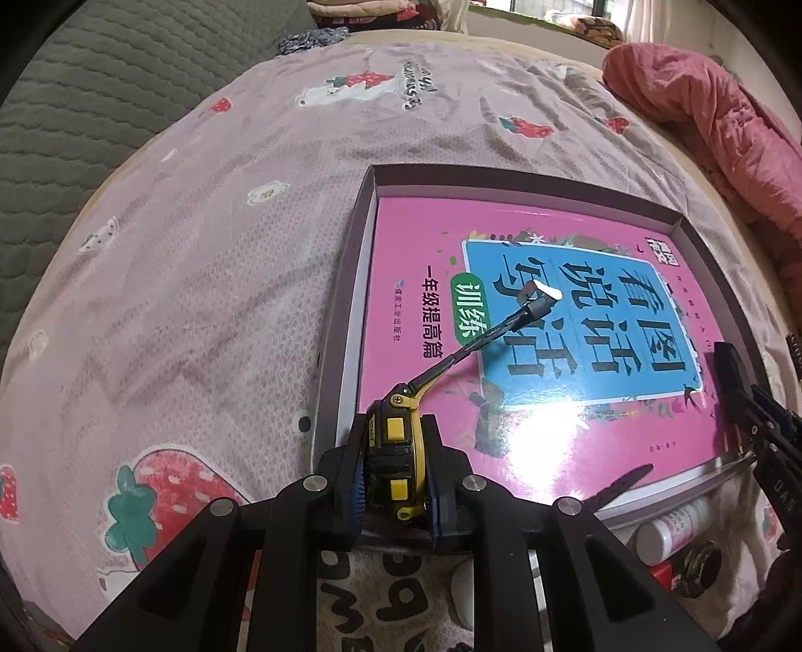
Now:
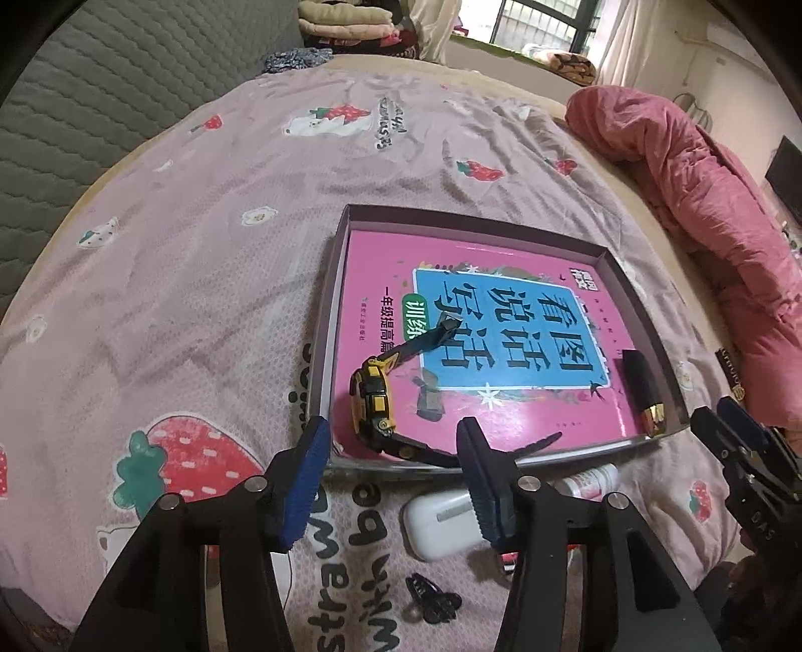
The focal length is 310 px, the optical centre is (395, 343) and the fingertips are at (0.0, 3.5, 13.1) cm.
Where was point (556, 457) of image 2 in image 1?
[648, 494]
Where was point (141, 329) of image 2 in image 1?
[130, 340]
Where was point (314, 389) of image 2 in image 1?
[323, 418]
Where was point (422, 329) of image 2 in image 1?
[480, 323]
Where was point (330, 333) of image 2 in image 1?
[352, 335]
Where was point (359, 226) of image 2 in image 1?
[389, 192]
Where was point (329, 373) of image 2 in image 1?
[352, 391]
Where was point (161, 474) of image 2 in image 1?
[152, 517]
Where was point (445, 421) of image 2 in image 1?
[514, 456]
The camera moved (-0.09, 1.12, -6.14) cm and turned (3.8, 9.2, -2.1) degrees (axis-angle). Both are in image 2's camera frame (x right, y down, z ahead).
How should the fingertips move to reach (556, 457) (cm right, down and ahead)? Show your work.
Match in image 1: (648, 494)
Lens distortion: too large to triangulate
Depth by eye ≈ 15.2 cm
Right of the camera ≈ 9.2 cm
Down from the camera ≈ 6.5 cm
Offset = (right, down, depth) − fingertips = (9.2, 6.5, 15.2) − (0.0, 3.5, 13.1) = (9.2, 3.0, 2.1) cm
Between the fingers? no
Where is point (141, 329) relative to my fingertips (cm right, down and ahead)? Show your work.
Match in image 1: (130, 340)
Lens distortion: too large to triangulate
Depth by eye ≈ 18.6 cm
Right of the camera ≈ -20.4 cm
Down from the camera ≈ -1.1 cm
Offset = (right, down, depth) − fingertips = (-20.4, -1.1, 18.6) − (0.0, 3.5, 13.1) = (-20.4, -4.6, 5.5) cm
Between the fingers? no
